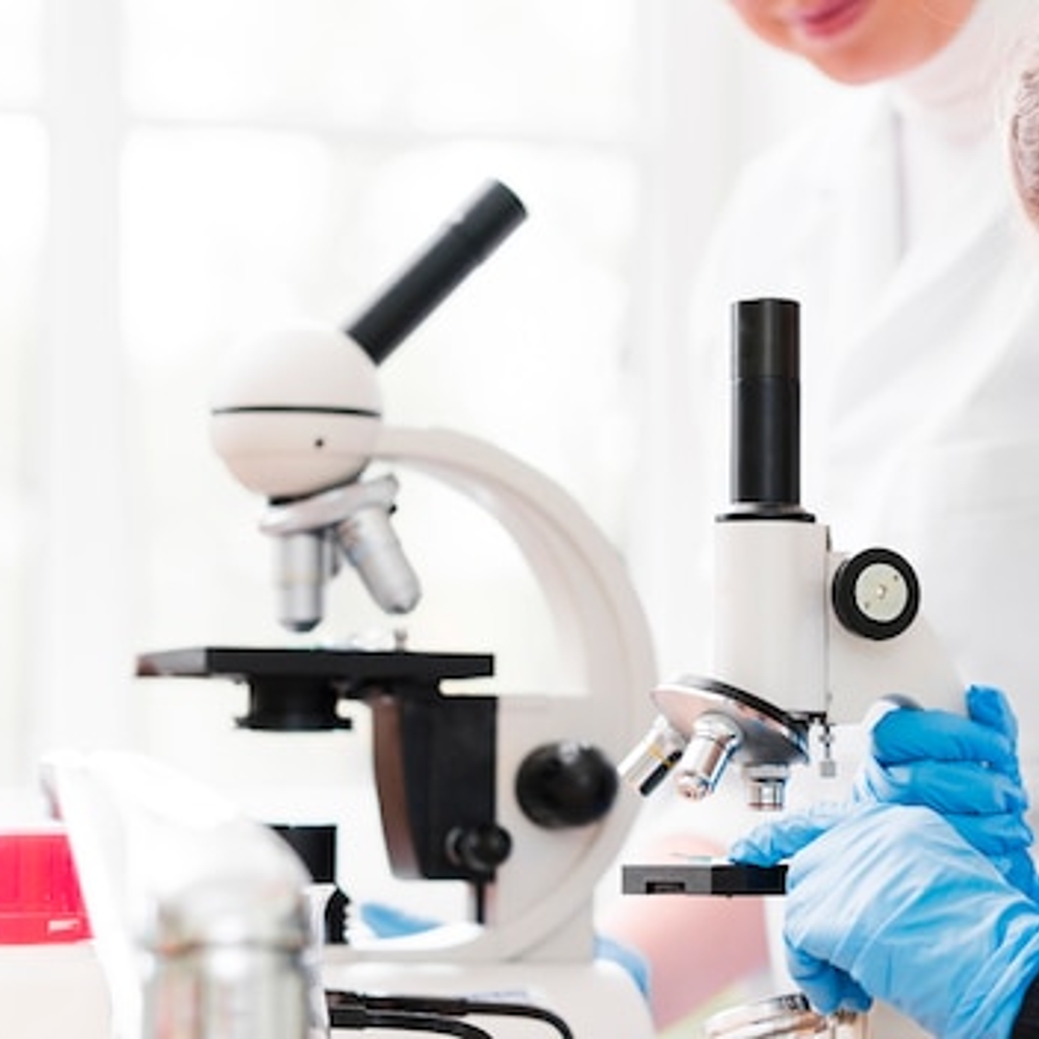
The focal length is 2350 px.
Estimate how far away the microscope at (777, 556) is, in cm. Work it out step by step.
Edges: (797, 300), (675, 793)
True size ≈ 25.5 cm
Apparent size = √((797 - 675)² + (793 - 300)²) = 508 px
Depth = focal length × true size / apparent size = 2350 × 25.5 / 508 = 118.0 cm
